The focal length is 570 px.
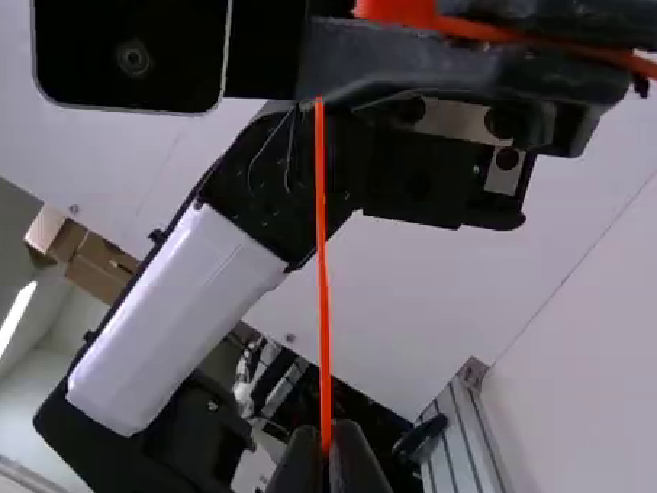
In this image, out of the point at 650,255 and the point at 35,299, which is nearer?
the point at 650,255

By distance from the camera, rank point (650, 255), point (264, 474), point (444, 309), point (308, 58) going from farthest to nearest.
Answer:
point (444, 309) → point (650, 255) → point (264, 474) → point (308, 58)

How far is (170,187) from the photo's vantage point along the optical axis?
0.843 metres

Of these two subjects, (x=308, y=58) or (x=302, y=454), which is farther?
(x=308, y=58)

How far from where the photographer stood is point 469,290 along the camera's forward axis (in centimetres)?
87.9

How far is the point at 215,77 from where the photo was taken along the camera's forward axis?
0.134 meters

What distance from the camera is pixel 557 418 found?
707 millimetres

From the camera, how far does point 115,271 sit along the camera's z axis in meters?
2.805

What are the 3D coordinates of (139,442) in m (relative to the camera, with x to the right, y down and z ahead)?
(-0.115, 0.120, 0.345)

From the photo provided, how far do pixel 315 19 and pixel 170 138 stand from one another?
0.741m

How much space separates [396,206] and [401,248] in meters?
0.718

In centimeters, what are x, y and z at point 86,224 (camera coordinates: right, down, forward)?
(-37.1, -3.4, 86.6)

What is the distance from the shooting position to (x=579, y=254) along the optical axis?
85.2 cm

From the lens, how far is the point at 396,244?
86.0 centimetres

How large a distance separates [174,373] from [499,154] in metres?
0.236

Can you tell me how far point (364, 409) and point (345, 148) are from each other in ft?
5.961

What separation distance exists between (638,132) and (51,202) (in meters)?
0.863

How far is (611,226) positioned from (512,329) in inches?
8.36

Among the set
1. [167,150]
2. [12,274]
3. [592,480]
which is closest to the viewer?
[592,480]

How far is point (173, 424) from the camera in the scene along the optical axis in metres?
0.365

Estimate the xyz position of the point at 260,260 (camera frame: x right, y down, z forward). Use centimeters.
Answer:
(-3.1, 0.6, 26.0)

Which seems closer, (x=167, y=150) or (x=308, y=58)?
(x=308, y=58)

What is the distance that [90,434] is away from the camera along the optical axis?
339mm
